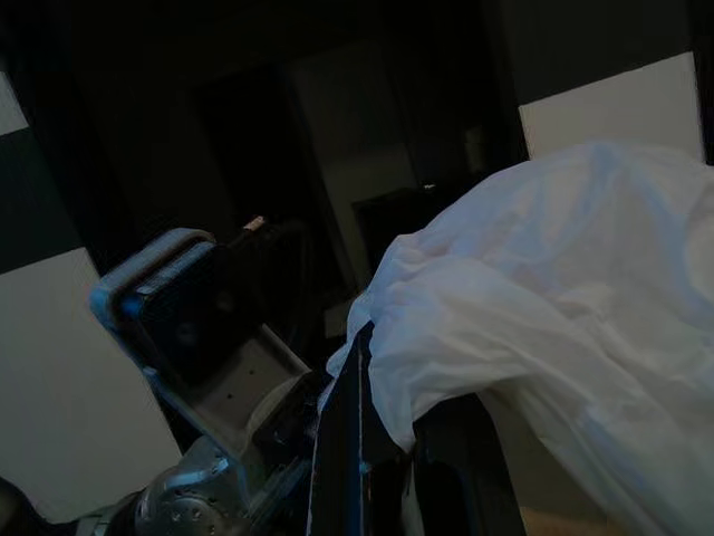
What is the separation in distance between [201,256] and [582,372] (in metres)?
0.13

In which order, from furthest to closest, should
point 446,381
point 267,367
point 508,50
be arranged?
point 508,50 → point 267,367 → point 446,381

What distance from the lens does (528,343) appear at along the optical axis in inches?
2.83

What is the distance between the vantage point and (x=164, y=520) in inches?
8.90

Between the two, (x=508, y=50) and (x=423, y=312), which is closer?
(x=423, y=312)

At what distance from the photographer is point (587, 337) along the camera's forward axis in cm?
7.3

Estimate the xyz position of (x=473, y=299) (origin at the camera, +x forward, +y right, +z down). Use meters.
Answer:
(0.073, 0.019, 0.006)

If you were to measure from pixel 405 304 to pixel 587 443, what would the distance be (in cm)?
3.6

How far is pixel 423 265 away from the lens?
9.2 centimetres

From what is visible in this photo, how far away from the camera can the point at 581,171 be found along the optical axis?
0.316ft

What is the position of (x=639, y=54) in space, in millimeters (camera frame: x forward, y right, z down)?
(869, 544, -401)

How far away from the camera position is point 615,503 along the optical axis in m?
0.07

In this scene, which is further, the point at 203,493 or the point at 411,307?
the point at 203,493

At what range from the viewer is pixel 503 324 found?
2.84 inches

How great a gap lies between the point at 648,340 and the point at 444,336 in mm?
36

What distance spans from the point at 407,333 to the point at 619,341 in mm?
36

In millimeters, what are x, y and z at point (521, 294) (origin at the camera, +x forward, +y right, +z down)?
(74, 27, 5)

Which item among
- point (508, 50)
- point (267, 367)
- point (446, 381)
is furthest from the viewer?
point (508, 50)

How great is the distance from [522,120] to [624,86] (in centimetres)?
20.2

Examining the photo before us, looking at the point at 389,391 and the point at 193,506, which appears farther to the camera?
the point at 193,506

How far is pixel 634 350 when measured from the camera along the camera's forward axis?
0.07 metres

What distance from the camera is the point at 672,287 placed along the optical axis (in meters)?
0.08
